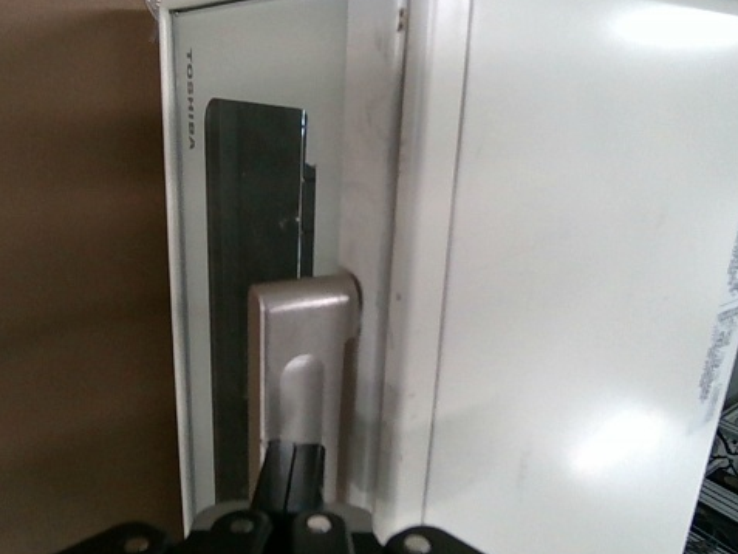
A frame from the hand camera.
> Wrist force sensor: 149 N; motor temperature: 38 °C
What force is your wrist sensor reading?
My wrist force sensor reads 149 N.
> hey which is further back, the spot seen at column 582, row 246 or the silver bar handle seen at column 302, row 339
spot seen at column 582, row 246
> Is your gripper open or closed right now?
It looks closed.
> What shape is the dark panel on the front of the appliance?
It is a long, narrow rectangle with a rounded corner.
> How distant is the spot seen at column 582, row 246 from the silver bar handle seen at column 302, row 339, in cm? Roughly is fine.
9
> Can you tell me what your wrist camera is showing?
It shows a white Toshiba appliance seen sideways, with a metallic handle on its front, a brown surface on the left and your black gripper at the bottom.
